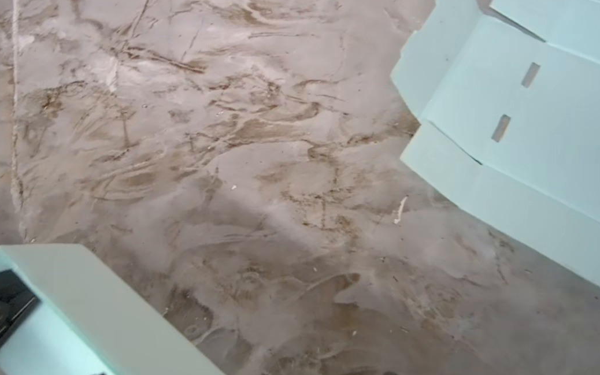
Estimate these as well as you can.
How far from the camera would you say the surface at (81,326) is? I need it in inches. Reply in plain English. Its depth is about 5.0 inches.
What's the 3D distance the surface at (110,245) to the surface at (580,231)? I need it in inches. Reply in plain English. Roughly 11.5 inches in a straight line.
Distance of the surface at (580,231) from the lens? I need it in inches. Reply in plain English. Around 9.9 inches.
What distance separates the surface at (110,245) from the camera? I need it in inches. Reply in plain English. Roughly 10.2 inches.
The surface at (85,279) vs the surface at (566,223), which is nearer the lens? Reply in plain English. The surface at (85,279) is nearer the lens.
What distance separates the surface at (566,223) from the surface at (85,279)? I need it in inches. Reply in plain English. roughly 10.2 inches
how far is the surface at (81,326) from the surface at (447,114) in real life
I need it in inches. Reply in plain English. 9.6 inches or so.
